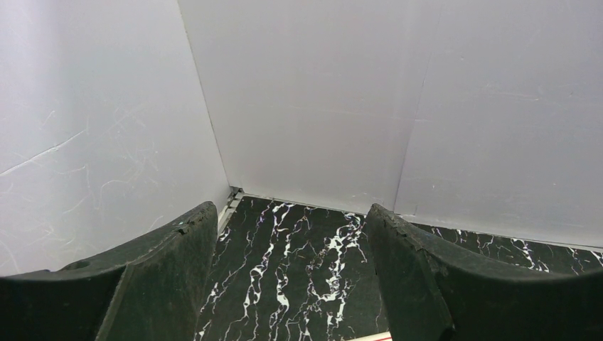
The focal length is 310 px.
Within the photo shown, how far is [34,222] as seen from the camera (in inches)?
13.50

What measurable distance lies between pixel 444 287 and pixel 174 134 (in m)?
0.554

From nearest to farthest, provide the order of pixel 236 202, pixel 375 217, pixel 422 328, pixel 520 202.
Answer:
pixel 422 328 → pixel 375 217 → pixel 520 202 → pixel 236 202

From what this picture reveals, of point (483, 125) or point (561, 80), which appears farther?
point (483, 125)

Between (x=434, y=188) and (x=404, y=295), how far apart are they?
55.0cm

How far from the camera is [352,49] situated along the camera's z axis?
483 mm

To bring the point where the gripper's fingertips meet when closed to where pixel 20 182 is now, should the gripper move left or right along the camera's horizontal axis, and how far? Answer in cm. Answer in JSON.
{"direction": "left", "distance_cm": 29.1}

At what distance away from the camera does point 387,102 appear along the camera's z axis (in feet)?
1.702

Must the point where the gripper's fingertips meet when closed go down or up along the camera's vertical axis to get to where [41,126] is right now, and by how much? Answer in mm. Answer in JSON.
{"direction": "up", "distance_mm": 70}

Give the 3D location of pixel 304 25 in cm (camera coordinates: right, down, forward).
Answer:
(1.4, -23.4, 48.1)

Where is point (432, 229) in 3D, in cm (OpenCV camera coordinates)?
(28.0, 11.4, 62.8)

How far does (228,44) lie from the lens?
537 mm

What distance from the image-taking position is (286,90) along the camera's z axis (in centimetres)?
56.0

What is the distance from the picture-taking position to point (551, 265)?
1.781 feet

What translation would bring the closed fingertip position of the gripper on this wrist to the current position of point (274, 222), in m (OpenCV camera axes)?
(-0.044, 0.089, 0.521)

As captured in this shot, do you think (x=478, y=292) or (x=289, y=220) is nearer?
(x=478, y=292)

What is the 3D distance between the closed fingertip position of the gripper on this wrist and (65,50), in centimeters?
36.4

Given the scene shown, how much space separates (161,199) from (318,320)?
0.341 metres

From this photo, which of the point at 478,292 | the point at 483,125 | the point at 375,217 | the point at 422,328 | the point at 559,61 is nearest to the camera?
the point at 478,292

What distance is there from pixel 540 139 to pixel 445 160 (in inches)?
5.61

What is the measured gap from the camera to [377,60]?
48.2 centimetres

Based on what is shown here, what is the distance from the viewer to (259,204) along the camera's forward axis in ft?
2.359

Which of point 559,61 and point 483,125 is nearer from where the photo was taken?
point 559,61

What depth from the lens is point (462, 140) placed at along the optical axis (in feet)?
1.711

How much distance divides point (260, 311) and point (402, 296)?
470 millimetres

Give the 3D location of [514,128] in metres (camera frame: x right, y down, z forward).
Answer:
(0.350, -0.073, 0.486)

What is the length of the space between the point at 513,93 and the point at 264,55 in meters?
0.397
